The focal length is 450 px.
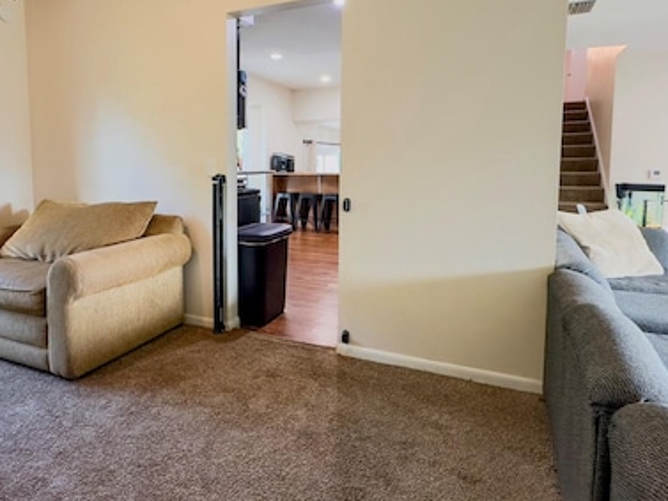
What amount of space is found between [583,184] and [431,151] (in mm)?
4186

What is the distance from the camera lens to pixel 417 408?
2363 millimetres

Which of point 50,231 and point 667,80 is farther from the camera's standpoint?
point 667,80

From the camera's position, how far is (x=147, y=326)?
2.86 metres

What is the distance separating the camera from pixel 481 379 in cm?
267

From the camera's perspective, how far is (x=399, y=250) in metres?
2.69

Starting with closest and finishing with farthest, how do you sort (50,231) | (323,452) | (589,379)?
(589,379)
(323,452)
(50,231)

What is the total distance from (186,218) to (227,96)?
0.93m

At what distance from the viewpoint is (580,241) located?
3114 millimetres

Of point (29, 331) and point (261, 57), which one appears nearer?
point (29, 331)

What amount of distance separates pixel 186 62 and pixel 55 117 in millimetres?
1417

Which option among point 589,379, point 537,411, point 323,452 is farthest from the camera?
point 537,411

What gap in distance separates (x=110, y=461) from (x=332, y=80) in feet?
22.8

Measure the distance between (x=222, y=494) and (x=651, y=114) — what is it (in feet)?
20.6

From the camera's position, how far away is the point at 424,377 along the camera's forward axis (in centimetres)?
268

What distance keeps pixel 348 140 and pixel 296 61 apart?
3.95m

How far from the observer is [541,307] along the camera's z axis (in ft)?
8.25

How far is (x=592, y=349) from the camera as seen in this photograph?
142 centimetres

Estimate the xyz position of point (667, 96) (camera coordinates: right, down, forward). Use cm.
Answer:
(384, -186, 567)

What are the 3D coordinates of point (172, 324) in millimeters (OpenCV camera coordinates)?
(-1159, 508, 3147)

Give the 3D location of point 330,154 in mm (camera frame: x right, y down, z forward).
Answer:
(-145, -2096, 9557)

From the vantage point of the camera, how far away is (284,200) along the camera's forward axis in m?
7.60

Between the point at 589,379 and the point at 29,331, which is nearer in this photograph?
the point at 589,379
